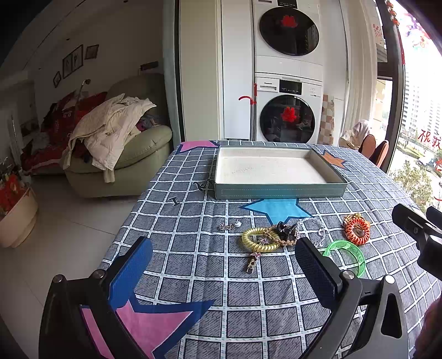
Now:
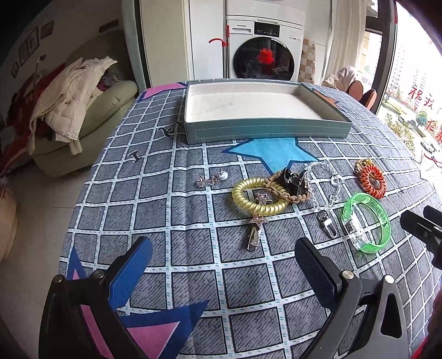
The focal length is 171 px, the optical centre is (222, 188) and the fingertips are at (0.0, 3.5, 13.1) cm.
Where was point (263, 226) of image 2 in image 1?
[259, 258]
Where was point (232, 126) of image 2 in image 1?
[248, 189]
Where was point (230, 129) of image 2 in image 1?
[247, 191]
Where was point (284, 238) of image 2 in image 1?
[273, 267]
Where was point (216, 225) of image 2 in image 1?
[228, 255]
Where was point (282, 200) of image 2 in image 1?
[274, 243]
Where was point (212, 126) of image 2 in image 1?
[234, 188]
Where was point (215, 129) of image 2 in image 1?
[236, 190]
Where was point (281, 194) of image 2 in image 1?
[274, 239]
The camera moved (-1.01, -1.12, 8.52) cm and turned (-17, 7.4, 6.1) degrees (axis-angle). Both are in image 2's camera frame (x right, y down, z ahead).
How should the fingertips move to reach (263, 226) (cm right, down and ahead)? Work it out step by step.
Match in image 1: (259, 258)
Lens distortion: too large to triangulate
Depth ≈ 15.2 cm
Right of the camera ≈ 3.8 cm
Down from the camera ≈ 3.5 cm
From the fingertips = (right, down, depth) - fingertips = (3.8, 3.5, 15.2) - (0.0, 3.5, 13.1) = (3.8, 0.0, 2.1) cm
Would closing now pinch that exact spot? no
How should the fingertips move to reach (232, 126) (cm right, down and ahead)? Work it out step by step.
Match in image 1: (248, 189)
Lens distortion: small
Corrected for the turn = (248, 189) rotated by (17, -7.4, -6.1) degrees = (223, 135)
Shift in x = 223 - 232 = -9 px, too small to triangulate
Depth ≈ 21.7 cm
Right of the camera ≈ 1.2 cm
Down from the camera ≈ -8.3 cm
From the fingertips = (right, down, depth) - fingertips = (1.2, -8.3, 21.7) - (0.0, 3.5, 13.1) = (1.2, -11.8, 8.6) cm
Would closing now pinch that exact spot? no
